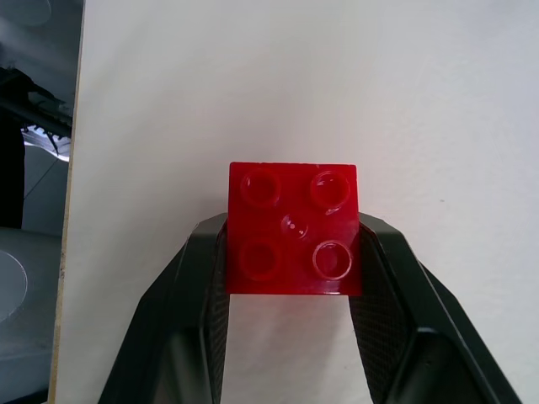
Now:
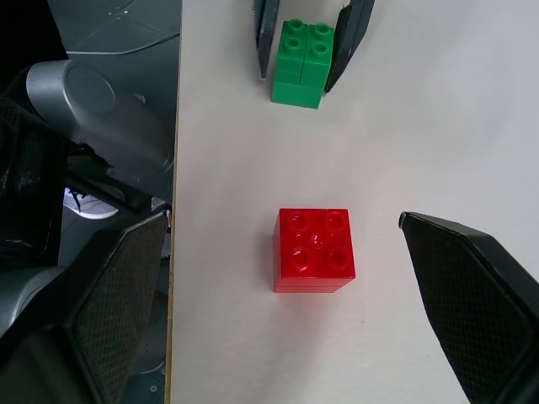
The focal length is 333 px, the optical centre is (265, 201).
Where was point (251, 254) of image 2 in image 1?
hidden
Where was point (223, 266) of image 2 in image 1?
[154, 249]
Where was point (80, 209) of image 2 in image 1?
[58, 152]
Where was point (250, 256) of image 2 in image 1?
hidden
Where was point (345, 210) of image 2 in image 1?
[352, 167]
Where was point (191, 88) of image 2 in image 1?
out of view
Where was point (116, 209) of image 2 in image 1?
hidden
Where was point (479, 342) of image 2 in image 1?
on the gripper
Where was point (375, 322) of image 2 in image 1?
hidden
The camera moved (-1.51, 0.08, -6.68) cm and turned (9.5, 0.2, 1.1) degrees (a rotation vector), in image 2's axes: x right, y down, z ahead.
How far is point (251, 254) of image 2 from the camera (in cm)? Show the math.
Match in image 1: hidden, so can't triangulate
Depth by eye ≈ 17.5 cm
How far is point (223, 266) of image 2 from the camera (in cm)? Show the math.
Match in image 1: (154, 249)
Lens distortion: small
Without the rotation = (154, 249) rotated by (-9.5, -0.2, -1.1) degrees = (150, 310)
Parallax in x = 150 − 223 = -73 px
Pixels from centre = 150 − 265 = -115 px
Depth = (focal length × move right − pixels from centre × move ahead) ÷ parallax = (333 × (-1.51) − (-115) × (-6.68)) ÷ (-73) = (-502.83 − 768.2) ÷ (-73) = -1271.03 ÷ (-73) = 17.4 cm
